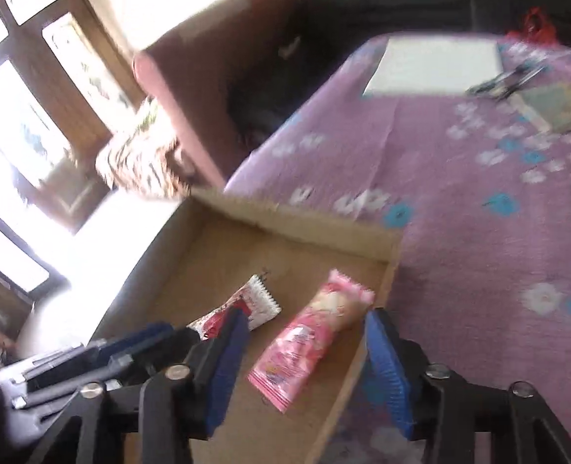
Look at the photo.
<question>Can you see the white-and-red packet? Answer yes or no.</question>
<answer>Yes</answer>
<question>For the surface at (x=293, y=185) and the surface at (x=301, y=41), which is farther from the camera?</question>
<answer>surface at (x=301, y=41)</answer>
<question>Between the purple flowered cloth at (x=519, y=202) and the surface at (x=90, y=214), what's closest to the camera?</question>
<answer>purple flowered cloth at (x=519, y=202)</answer>
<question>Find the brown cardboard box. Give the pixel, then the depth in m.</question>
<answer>(x=312, y=221), 0.217 m</answer>
